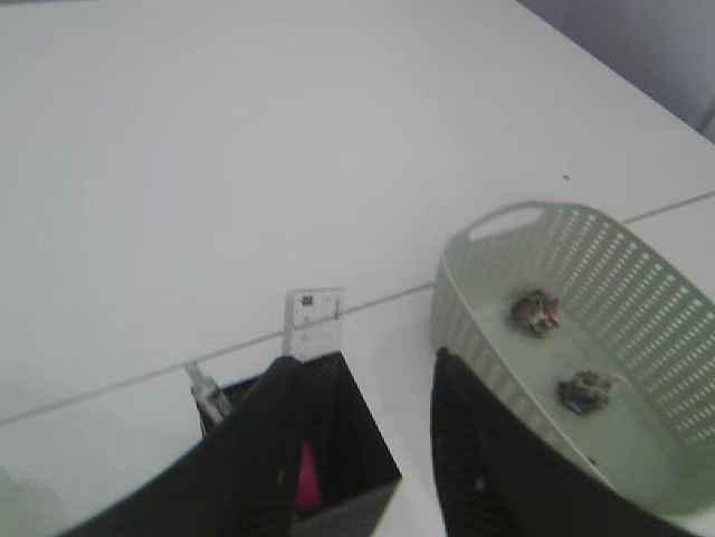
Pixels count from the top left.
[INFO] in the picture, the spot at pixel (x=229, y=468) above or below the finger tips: below
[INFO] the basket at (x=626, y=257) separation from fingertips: 339 mm
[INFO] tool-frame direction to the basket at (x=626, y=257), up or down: down
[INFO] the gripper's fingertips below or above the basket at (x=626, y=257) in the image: below
